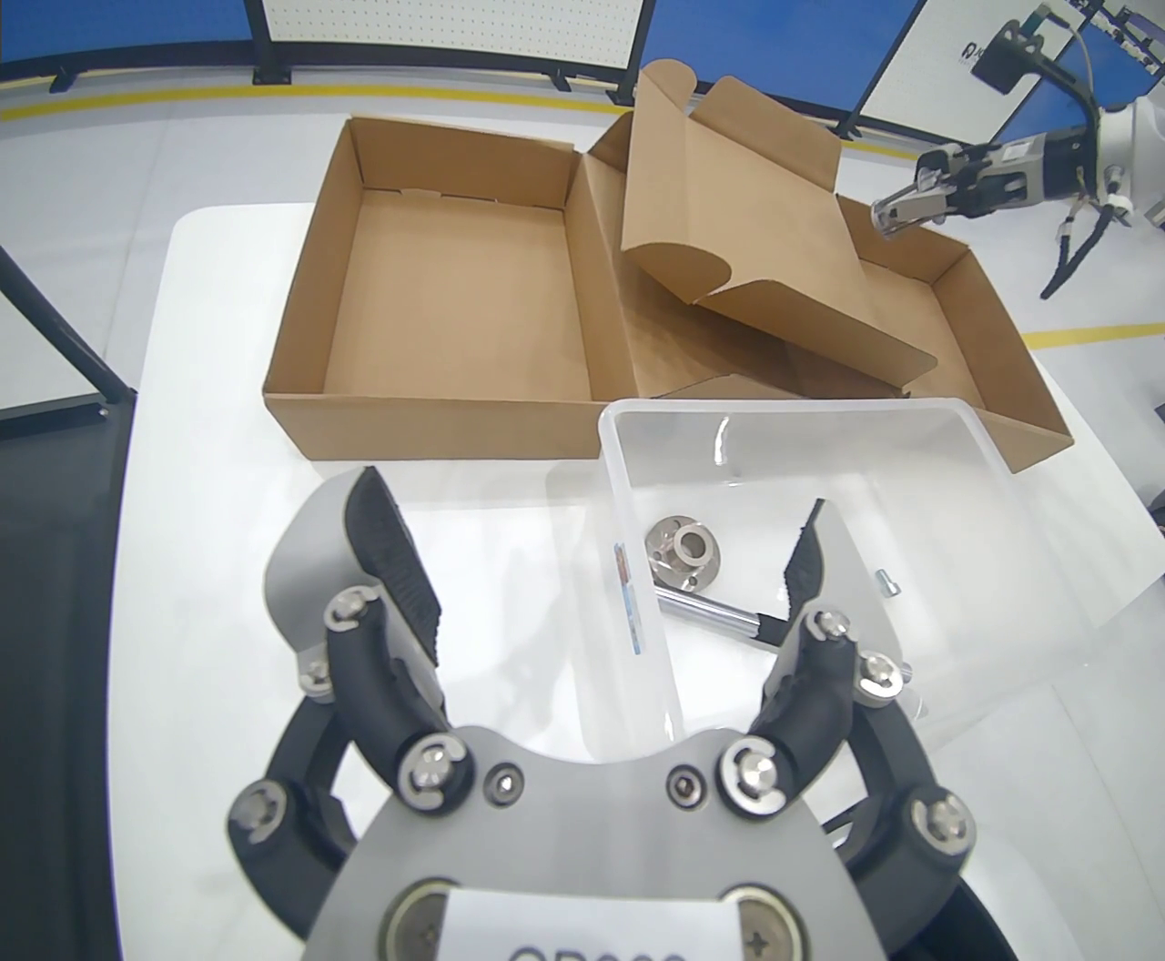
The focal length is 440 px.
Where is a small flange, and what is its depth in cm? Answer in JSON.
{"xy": [683, 548], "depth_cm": 31.8}
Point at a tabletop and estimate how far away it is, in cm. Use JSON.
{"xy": [209, 362], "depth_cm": 31.8}
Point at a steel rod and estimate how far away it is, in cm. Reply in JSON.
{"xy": [719, 621], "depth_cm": 30.3}
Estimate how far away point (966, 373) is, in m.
0.501
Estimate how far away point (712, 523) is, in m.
0.343
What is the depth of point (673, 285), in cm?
30.2
